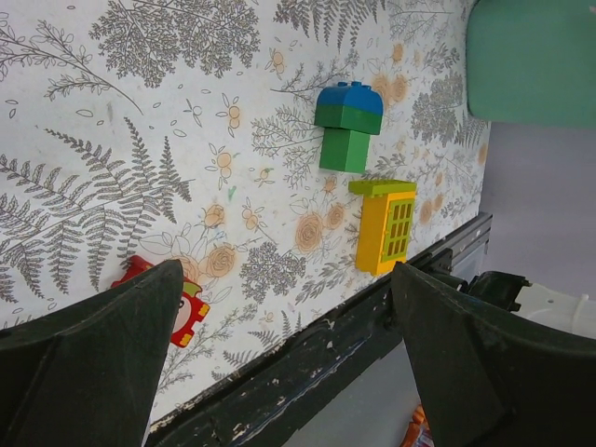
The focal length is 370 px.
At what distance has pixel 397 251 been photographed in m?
0.442

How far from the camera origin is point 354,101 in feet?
1.053

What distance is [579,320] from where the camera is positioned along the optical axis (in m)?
0.411

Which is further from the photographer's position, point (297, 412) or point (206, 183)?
point (297, 412)

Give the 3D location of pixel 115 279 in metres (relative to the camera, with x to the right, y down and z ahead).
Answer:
(-0.117, 0.035, 0.241)

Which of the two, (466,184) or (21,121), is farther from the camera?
(466,184)

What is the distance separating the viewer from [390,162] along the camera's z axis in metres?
0.448

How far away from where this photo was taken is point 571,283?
70.5 centimetres

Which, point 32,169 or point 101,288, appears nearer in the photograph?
point 32,169

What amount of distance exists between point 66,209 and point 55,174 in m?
0.021

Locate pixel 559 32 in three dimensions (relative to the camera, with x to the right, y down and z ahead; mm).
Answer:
(319, -231, 429)

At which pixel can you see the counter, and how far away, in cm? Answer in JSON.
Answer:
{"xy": [121, 140], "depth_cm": 22.4}

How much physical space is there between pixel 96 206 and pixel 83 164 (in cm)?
2.6

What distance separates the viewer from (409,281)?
13.0 cm

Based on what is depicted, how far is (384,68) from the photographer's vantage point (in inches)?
15.56

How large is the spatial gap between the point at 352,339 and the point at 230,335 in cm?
21.6

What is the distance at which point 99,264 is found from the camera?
232 mm

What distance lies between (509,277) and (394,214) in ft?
0.735
